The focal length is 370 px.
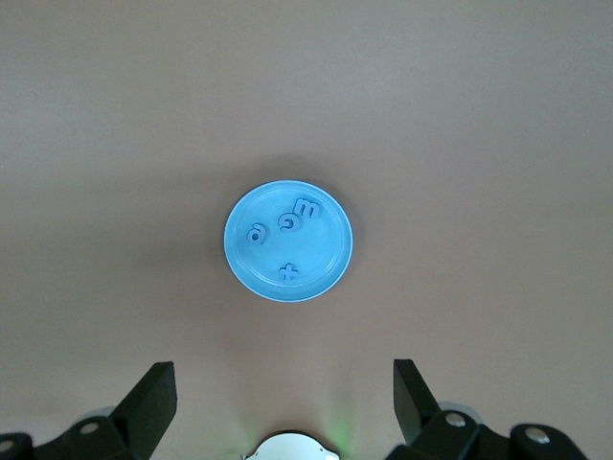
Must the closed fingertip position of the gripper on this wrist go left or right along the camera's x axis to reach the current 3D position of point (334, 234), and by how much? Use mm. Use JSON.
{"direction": "right", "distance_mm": 52}

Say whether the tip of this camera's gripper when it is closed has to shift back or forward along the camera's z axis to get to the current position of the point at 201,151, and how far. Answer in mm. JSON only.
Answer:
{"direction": "forward", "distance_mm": 390}

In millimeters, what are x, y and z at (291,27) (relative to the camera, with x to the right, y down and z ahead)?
(-23, -280, 504)

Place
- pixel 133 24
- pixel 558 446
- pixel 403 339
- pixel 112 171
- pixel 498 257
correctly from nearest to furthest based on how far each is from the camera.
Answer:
pixel 558 446 → pixel 133 24 → pixel 112 171 → pixel 498 257 → pixel 403 339

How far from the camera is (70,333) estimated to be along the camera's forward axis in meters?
0.640

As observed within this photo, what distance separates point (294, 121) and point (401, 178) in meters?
0.183

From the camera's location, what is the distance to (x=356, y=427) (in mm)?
699

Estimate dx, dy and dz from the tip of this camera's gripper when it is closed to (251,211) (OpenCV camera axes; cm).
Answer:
(-7.8, -9.1, 41.1)

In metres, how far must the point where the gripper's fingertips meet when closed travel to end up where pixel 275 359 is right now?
0.521

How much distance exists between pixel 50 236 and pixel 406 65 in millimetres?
607

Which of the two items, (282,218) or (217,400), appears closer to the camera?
(282,218)

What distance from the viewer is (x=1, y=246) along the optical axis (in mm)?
594

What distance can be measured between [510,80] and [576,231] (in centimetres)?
26.5

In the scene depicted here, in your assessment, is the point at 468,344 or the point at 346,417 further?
the point at 346,417

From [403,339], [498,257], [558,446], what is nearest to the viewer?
[558,446]

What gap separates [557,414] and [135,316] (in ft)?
2.608

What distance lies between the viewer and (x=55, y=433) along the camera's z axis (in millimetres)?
702

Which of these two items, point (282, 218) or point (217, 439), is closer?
point (282, 218)

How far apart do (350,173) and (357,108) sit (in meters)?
0.095

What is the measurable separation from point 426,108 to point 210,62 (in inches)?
12.42

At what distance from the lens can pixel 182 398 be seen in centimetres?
67.7

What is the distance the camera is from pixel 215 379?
2.184 ft

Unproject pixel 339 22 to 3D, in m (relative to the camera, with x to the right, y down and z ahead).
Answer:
(0.042, -0.285, 0.503)

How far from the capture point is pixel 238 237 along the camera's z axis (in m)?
0.582

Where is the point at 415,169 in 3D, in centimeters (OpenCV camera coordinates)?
(16.2, -9.5, 56.1)

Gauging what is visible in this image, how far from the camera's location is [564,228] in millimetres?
588

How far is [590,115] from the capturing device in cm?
53.8
